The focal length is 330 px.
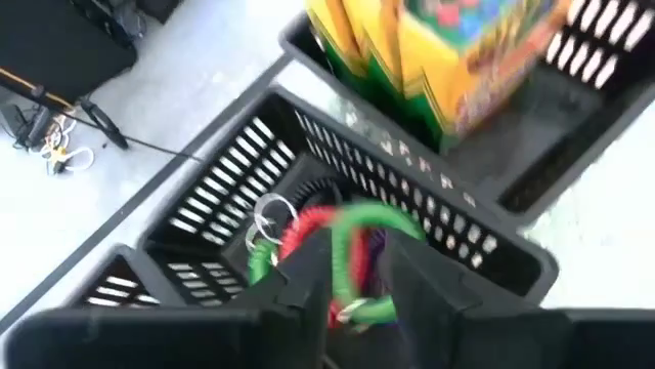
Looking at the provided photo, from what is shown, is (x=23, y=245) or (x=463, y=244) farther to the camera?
(x=23, y=245)

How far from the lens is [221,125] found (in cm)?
158.2

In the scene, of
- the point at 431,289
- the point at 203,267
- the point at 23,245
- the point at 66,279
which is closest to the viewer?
the point at 431,289

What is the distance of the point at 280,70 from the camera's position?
5.211 ft

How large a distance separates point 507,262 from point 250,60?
5.733 feet

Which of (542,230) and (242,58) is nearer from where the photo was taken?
(542,230)

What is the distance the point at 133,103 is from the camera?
6.016 ft

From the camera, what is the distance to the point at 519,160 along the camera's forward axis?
0.184 metres

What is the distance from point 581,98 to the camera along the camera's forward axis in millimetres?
182

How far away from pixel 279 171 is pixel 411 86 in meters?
0.100

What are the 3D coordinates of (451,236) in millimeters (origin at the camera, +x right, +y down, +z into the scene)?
(57, 23, 155)

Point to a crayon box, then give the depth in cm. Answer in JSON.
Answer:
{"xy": [449, 51], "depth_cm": 10.9}

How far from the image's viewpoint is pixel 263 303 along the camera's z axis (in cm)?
6.1

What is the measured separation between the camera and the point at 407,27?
11.5cm

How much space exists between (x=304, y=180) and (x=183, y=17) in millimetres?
2193

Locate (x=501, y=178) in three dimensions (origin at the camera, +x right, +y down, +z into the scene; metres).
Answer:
(0.096, -0.005, 0.183)

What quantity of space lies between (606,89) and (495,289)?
17.5 cm

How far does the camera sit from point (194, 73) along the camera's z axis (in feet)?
5.797
